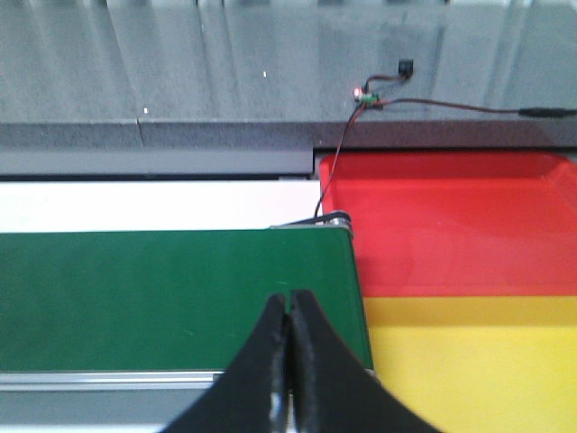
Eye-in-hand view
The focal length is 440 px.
<question>How far is point x=178, y=118 from where the picture was taken? Measure in meters. Format: JSON</question>
<answer>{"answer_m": 0.558}</answer>
<question>I'd like the distance from the camera to point x=327, y=129. Measure in meters. Format: JSON</question>
<answer>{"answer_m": 0.556}</answer>
<question>How far does point x=510, y=291 lie from the point of view of this shot? Measure in meters. Format: JSON</question>
<answer>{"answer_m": 0.403}</answer>
<question>Compute the depth of point x=390, y=319 in camera coordinates. Measure in meters. Format: JSON</question>
<answer>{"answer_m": 0.410}</answer>
<question>Using depth, how far is point x=390, y=319 from point x=510, y=291? Measure in meters. Format: JSON</question>
<answer>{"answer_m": 0.110}</answer>
<question>Which one is more distant from the lens: point x=319, y=416 or point x=563, y=123? Format: JSON</question>
<answer>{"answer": "point x=563, y=123"}</answer>
<question>How far off is point x=460, y=74 from whoever took this picture? Measure in meters. Format: JSON</question>
<answer>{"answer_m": 0.669}</answer>
